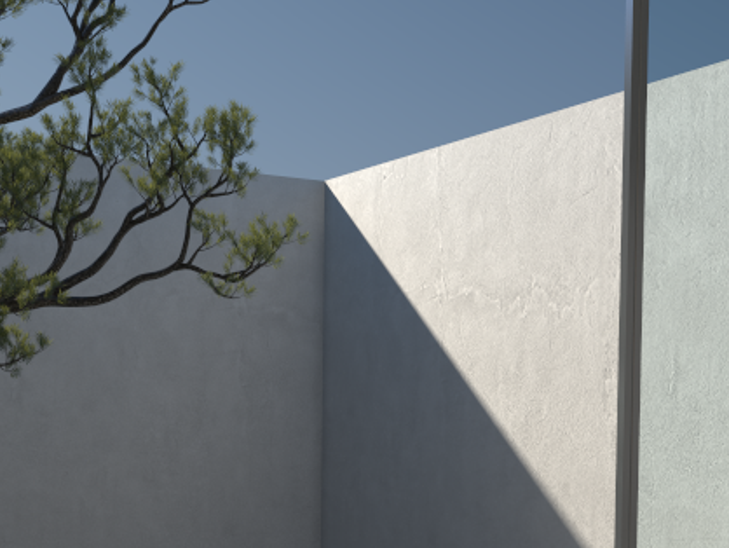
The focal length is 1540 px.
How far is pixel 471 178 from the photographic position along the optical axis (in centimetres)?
829

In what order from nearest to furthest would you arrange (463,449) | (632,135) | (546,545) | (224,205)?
1. (632,135)
2. (546,545)
3. (463,449)
4. (224,205)

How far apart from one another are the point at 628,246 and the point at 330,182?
254 inches

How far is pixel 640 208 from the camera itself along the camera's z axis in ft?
10.5

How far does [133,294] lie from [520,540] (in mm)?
2744

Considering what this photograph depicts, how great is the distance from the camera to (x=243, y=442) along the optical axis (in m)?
9.20

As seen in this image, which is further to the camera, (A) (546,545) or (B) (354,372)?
(B) (354,372)

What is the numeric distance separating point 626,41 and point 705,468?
2.93 feet

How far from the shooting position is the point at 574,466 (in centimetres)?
735

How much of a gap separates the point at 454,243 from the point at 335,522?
77.9 inches

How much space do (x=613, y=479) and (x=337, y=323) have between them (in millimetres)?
2724

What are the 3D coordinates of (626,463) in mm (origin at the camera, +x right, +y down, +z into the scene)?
(537, 384, 3144)

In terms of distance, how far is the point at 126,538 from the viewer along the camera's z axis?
8.76 meters

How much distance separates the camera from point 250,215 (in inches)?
369

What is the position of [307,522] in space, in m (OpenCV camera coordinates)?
(-0.35, 1.51, 9.36)

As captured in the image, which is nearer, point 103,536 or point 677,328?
point 677,328

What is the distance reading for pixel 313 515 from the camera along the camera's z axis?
9.39 m

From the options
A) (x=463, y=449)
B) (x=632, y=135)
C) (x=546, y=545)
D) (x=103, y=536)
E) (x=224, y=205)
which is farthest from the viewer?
(x=224, y=205)

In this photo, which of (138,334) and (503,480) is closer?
(503,480)

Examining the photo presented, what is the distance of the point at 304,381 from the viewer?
31.0 feet

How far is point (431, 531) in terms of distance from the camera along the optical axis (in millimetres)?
8360

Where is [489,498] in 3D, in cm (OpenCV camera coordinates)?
(65, 115, 792)

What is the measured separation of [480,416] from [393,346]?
0.96m
